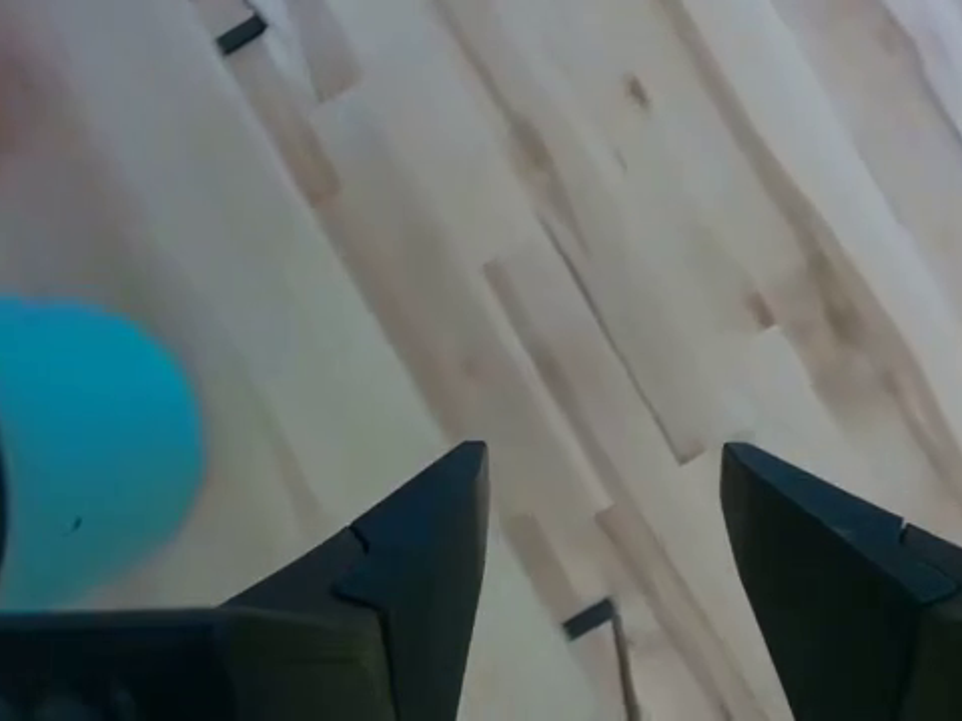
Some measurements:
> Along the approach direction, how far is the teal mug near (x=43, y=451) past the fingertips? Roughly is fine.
0.04 meters
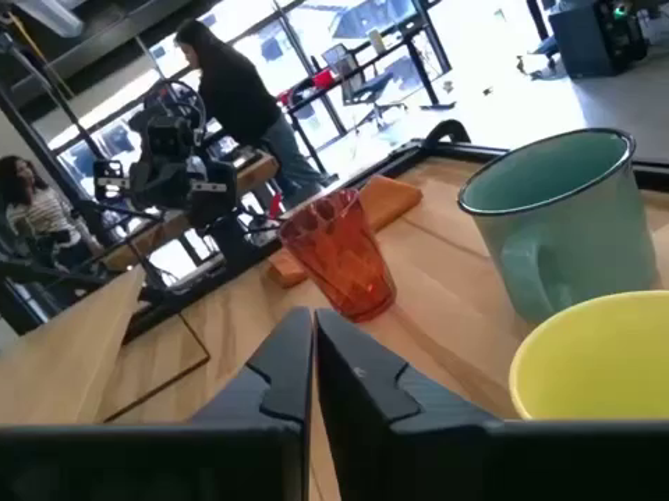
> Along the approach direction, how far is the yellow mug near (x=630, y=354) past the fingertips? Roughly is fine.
0.07 meters
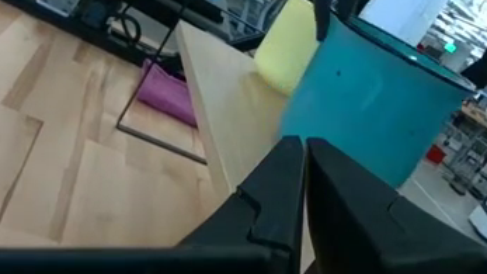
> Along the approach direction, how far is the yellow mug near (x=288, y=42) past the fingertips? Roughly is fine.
0.34 meters
